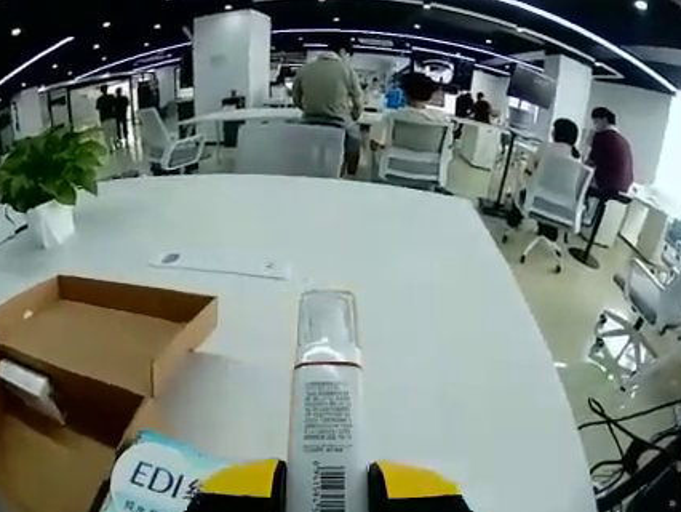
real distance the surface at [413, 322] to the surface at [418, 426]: 187 mm
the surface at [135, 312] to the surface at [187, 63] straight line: 6338 mm
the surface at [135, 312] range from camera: 396 mm
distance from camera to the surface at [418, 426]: 341 mm
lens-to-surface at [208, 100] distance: 4911 mm
